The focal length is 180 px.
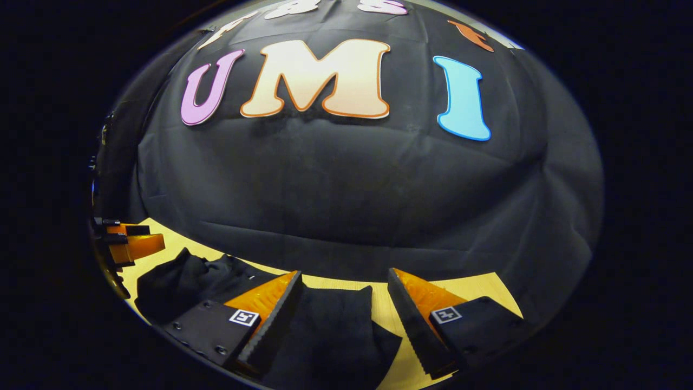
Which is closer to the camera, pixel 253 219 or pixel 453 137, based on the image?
pixel 453 137

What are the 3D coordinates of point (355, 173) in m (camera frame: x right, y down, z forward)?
(0.033, -0.103, 0.410)

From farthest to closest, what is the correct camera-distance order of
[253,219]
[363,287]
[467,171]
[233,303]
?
[253,219], [467,171], [363,287], [233,303]

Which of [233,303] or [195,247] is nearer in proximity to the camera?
[233,303]

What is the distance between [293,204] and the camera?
0.454 metres

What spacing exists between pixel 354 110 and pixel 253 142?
26.6 centimetres

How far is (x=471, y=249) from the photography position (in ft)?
1.653

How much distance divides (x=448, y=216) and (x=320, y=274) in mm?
444

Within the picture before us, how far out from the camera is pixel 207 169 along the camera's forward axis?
42.1cm

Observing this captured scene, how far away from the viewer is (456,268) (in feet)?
1.780

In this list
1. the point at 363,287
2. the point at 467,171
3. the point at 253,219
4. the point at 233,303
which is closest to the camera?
the point at 233,303

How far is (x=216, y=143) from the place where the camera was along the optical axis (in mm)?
387

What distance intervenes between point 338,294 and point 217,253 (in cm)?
30.2

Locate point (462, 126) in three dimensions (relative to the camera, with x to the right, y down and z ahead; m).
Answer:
(0.306, -0.247, 0.332)

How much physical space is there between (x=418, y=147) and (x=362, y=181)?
0.545ft

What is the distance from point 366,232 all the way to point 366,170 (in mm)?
186

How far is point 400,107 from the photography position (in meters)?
0.333

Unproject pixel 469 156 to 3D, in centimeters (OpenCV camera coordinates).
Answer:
(33.5, -16.5, 36.6)

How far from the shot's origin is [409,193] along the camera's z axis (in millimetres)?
424

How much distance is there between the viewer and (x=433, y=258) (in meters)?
0.517

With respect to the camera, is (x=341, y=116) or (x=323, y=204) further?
(x=323, y=204)

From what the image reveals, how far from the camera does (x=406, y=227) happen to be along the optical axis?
1.539ft

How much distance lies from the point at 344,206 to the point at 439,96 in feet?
1.363
